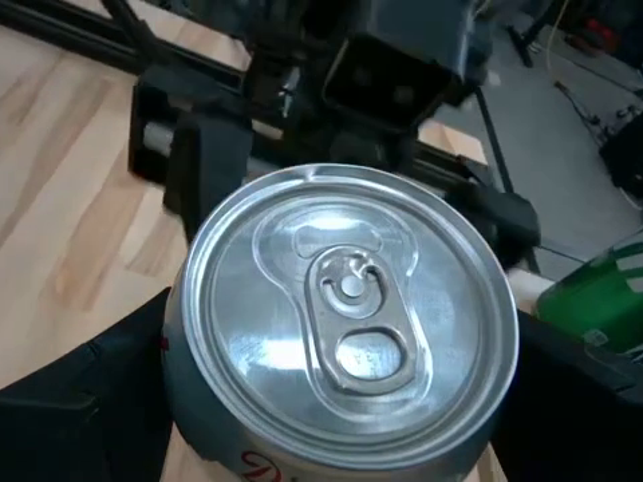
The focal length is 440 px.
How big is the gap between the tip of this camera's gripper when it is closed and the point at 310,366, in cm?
4.3

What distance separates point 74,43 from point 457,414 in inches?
24.08

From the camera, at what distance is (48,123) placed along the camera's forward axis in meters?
0.434

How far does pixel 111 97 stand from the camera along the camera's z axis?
1.624ft

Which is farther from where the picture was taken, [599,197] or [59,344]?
[599,197]

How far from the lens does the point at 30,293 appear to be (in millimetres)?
327

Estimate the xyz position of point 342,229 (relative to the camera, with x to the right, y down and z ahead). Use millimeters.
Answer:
(4, -2, 77)

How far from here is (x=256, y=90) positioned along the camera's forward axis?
550mm

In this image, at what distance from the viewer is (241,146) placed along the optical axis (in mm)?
160

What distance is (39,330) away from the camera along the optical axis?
0.315 meters

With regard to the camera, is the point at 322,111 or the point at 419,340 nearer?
the point at 419,340

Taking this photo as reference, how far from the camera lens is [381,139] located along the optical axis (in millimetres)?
194

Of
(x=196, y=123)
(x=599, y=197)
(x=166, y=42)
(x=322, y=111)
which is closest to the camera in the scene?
(x=196, y=123)

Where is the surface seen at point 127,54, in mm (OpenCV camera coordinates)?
(-244, -236, 528)

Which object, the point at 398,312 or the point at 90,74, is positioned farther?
the point at 90,74

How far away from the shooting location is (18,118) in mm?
422

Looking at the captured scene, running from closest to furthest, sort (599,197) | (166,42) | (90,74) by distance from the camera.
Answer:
(90,74) < (166,42) < (599,197)

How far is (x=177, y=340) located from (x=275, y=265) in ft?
0.065

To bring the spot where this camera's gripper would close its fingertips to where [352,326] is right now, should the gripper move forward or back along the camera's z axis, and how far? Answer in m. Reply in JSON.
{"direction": "back", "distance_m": 0.040}

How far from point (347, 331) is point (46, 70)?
1.846 feet

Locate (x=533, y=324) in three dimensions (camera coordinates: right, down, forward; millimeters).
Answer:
(41, 16, 87)

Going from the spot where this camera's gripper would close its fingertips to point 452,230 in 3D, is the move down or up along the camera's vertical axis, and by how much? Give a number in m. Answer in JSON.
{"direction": "up", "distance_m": 0.019}

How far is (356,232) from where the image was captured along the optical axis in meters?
0.077

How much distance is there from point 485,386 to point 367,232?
3.1 cm

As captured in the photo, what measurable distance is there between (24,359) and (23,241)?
106 millimetres

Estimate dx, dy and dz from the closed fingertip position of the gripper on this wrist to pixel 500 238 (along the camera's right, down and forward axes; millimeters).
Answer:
(74, -18, 84)

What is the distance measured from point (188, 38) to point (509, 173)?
2.297m
